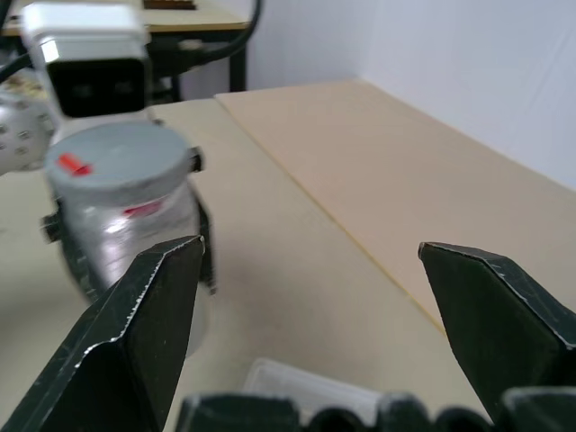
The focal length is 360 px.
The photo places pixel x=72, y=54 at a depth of 14.4 cm.
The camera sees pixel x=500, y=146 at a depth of 62.7 cm.
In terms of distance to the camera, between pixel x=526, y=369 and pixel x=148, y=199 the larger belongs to pixel x=148, y=199.
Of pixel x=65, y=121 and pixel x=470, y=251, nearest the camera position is pixel x=470, y=251.
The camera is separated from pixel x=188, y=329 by 8.7 cm.
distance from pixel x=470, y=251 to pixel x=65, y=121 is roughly 17.8 cm
